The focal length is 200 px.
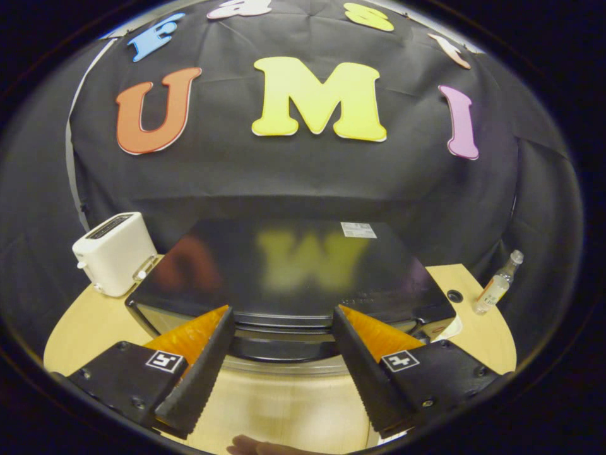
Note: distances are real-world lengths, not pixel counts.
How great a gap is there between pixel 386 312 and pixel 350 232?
0.159 meters

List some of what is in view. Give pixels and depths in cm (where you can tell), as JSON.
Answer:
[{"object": "black toaster oven", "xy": [289, 272], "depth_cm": 20.2}, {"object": "wooden bench", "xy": [84, 328]}, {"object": "white toaster", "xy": [114, 254], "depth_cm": 30.8}, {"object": "small clear bottle", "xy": [497, 283]}]

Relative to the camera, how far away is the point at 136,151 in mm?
409

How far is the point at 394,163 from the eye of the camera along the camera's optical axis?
0.485 meters

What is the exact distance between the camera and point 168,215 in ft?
1.653

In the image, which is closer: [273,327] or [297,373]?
[273,327]

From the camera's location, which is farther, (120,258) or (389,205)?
(389,205)

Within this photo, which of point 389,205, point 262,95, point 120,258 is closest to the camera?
point 120,258

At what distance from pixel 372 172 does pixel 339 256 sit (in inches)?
14.27

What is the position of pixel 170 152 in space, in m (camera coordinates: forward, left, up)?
(0.433, 0.358, 0.240)

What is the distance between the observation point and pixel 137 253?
1.310 ft

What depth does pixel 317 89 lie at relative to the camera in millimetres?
399

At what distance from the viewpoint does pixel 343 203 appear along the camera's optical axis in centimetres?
52.5

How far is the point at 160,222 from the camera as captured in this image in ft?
1.675

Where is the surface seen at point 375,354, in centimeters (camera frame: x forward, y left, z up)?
(7.6, -3.8, -7.2)

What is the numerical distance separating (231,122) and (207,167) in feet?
0.489

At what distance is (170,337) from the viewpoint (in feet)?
0.262

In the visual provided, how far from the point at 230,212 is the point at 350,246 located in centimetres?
36.8
